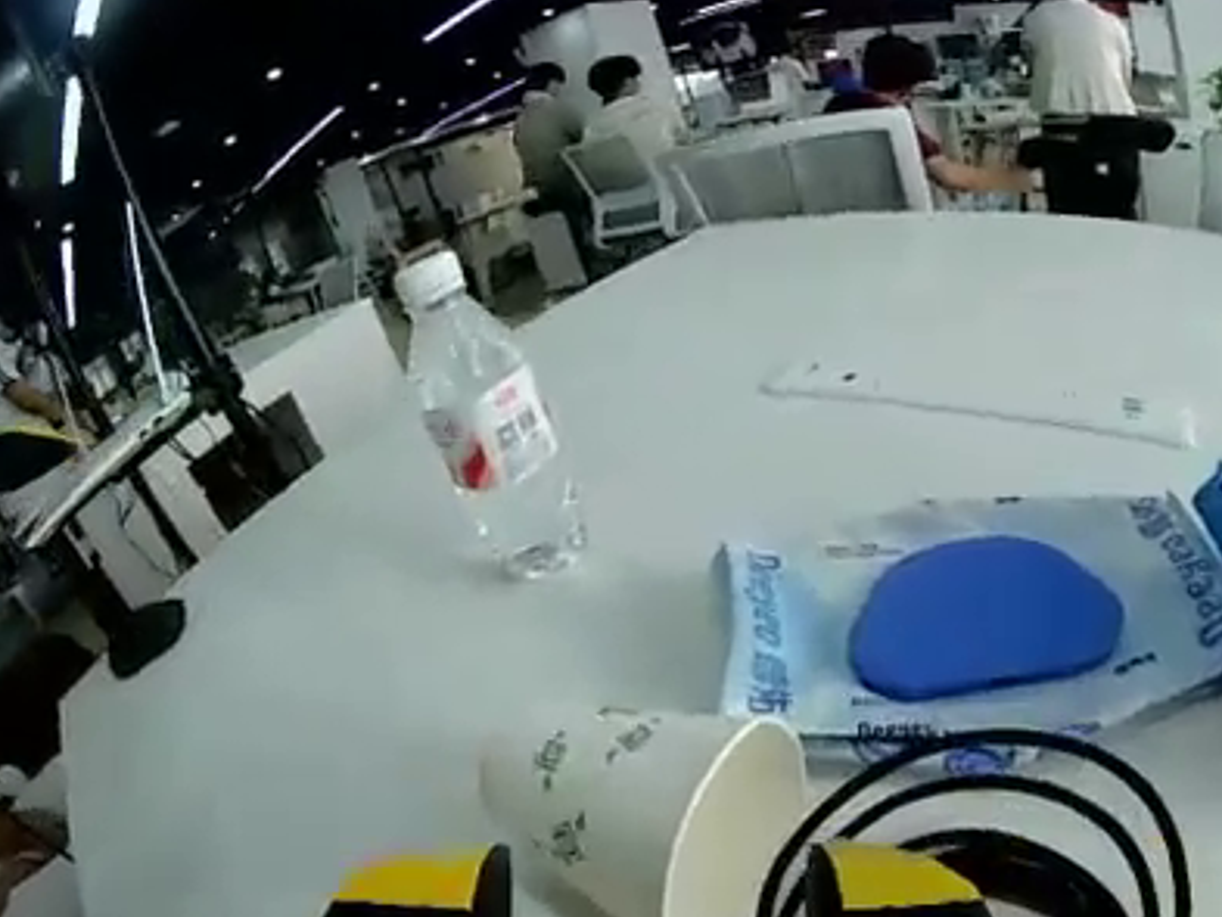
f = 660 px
Using a heat-style depth colormap where near is light and far is dark, would the bottle at (x=486, y=418) or the paper cup at (x=660, y=809) be the lighter patch? Answer the bottle at (x=486, y=418) or the paper cup at (x=660, y=809). -> the paper cup
Under the convention that brightness falls off with distance from the lens in a depth image, which object shows up more brightly, the paper cup at (x=660, y=809) or the bottle at (x=486, y=418)? -> the paper cup
